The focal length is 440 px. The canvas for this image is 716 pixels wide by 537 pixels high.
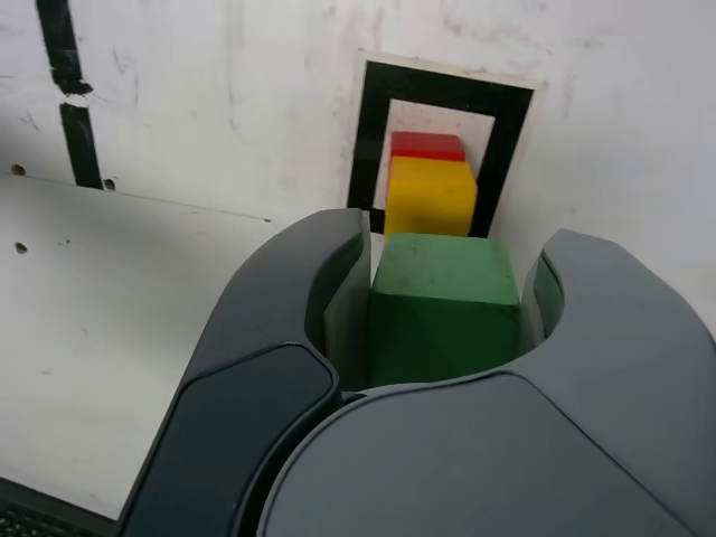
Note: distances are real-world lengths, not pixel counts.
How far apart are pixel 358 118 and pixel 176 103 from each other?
11.4cm

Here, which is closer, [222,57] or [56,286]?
[222,57]

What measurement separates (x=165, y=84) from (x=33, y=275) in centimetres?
20.7

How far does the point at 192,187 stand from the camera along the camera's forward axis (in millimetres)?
298

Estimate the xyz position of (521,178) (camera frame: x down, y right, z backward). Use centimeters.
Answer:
(-5.6, 10.4, -27.1)

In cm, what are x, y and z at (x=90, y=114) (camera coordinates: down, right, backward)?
(-9.9, -17.0, -27.8)

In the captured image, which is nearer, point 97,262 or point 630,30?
point 630,30

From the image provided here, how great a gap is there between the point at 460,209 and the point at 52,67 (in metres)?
0.261

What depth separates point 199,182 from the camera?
295 millimetres

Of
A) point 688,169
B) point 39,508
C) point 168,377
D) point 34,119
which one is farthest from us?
point 39,508

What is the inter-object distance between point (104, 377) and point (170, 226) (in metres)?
0.188

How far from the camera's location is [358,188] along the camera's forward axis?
286 mm

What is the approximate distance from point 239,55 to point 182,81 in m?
0.040

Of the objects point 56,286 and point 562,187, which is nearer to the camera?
point 562,187

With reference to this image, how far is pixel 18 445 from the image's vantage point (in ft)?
1.535

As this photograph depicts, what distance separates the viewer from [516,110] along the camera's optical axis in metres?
0.250

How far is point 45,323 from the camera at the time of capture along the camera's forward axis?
0.377 metres

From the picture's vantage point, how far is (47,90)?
273 millimetres

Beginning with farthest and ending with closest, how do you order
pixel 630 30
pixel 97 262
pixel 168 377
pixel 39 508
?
pixel 39 508 → pixel 168 377 → pixel 97 262 → pixel 630 30

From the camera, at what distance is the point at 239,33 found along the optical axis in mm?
245

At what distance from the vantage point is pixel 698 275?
0.945ft

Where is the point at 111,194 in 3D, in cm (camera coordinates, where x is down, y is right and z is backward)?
(-5.3, -17.2, -30.6)

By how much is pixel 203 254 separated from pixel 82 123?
11.4 centimetres
